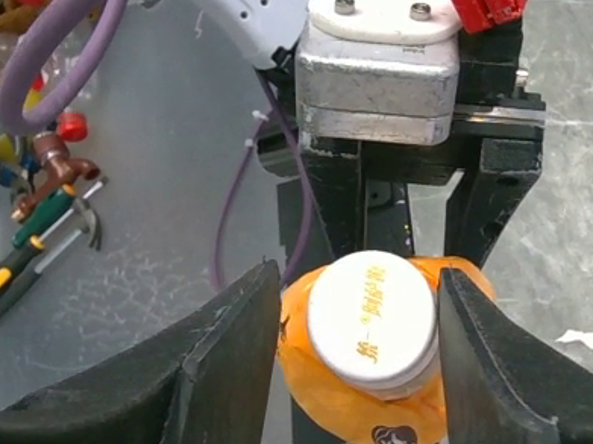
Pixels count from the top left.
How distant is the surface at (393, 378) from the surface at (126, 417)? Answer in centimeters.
Estimated: 8.1 centimeters.

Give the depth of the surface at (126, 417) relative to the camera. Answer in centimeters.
It's roughly 7.0 centimeters from the lens.

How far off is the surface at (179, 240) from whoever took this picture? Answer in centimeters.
Roughly 68.3 centimeters.

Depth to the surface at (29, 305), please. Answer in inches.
Estimated at 29.1 inches.

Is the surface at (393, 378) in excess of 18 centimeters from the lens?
no

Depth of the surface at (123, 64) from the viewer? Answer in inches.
32.3 inches, roughly.

